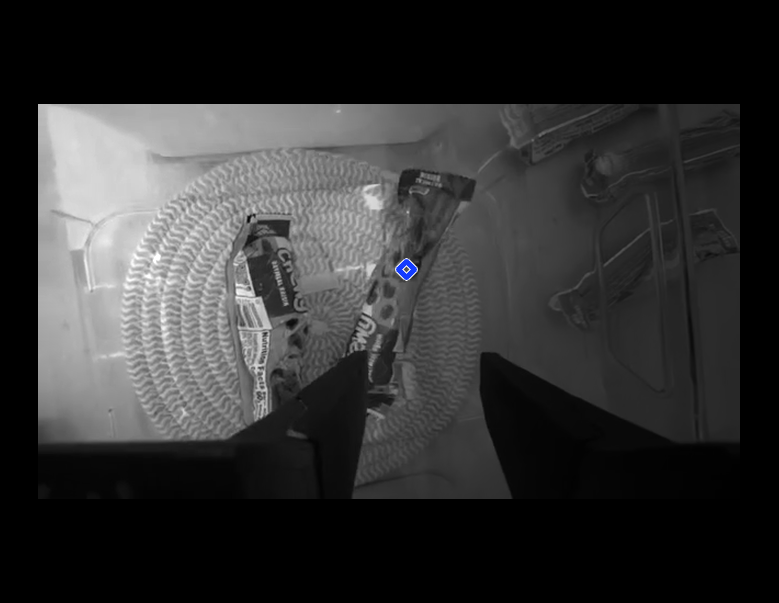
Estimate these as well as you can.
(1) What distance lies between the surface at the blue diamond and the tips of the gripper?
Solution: It's 77mm.
